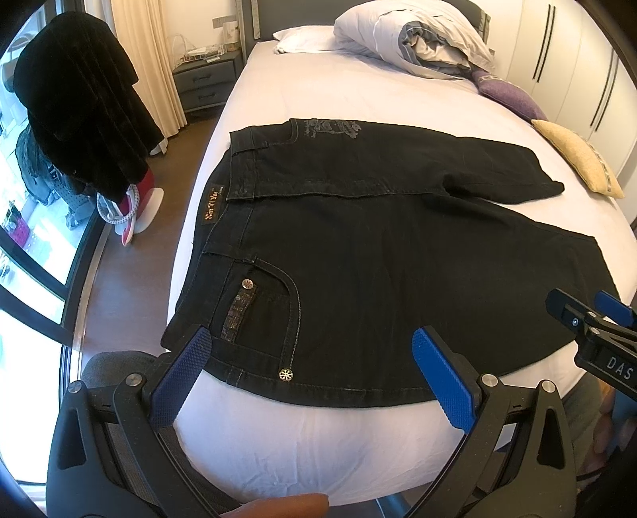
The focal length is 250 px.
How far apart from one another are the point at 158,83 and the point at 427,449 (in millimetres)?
1794

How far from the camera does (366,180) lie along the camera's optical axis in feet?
0.993

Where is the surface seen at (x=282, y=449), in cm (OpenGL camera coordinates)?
(-2.2, -13.6, -13.9)

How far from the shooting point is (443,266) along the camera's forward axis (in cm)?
23.1

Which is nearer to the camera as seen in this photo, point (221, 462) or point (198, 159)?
point (221, 462)

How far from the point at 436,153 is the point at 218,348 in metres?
0.427

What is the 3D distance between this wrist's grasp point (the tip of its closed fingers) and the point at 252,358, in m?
0.072

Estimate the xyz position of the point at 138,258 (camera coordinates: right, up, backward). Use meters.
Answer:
(-0.768, 0.004, -0.902)

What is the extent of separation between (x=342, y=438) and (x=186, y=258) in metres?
0.230

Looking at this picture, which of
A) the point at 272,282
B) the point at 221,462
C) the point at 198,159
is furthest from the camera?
the point at 198,159

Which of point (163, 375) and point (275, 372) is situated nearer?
point (163, 375)

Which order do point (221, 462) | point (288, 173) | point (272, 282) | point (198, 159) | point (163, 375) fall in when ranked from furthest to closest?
point (198, 159) > point (288, 173) > point (272, 282) > point (221, 462) > point (163, 375)

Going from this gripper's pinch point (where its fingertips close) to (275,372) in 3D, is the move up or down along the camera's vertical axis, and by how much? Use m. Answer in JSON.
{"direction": "down", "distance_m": 0.047}

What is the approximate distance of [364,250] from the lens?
236 mm

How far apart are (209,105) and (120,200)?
1.194 m

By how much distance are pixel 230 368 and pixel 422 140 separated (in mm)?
460

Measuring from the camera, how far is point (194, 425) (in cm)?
14.3

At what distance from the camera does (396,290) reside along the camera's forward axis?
21.1 centimetres

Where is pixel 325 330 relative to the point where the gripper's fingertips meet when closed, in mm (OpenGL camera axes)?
(9, -21, -56)

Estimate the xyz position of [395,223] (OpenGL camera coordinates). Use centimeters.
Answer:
(8.9, 3.8, -26.0)

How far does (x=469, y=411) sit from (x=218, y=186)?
0.320 meters

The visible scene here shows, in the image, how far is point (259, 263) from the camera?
220 mm

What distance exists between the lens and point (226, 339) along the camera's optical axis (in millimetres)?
176

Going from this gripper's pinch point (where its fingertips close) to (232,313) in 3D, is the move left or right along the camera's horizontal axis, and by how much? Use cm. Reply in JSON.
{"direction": "left", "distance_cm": 6.4}

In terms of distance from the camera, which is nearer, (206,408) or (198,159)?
(206,408)

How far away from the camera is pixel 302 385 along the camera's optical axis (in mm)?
162

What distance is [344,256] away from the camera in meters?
0.230
